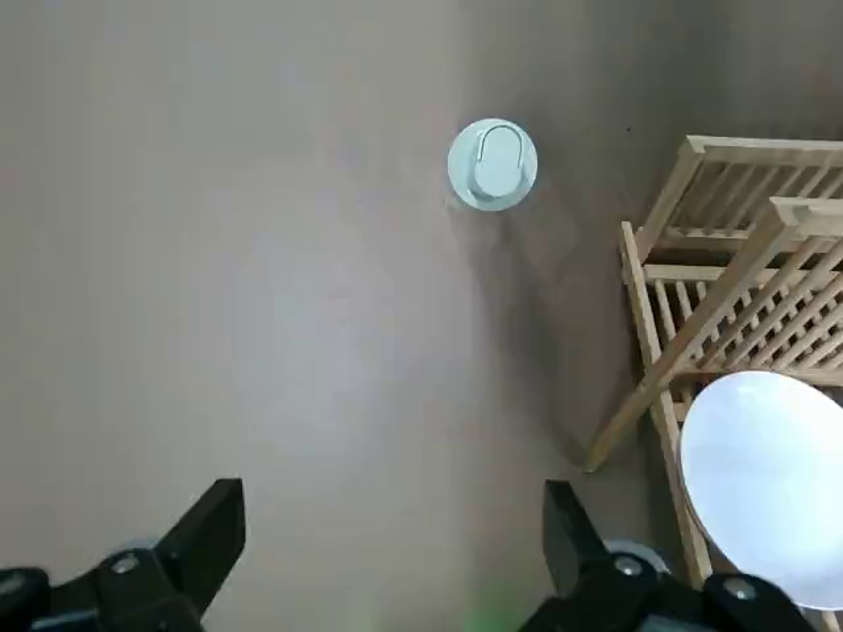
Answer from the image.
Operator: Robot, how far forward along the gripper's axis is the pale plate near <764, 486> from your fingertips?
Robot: Close to 26.4 centimeters.
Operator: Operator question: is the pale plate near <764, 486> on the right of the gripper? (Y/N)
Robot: Y
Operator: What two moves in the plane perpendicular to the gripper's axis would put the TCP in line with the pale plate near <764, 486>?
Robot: Shift 29.2 centimeters to the right and 12.1 centimeters down.
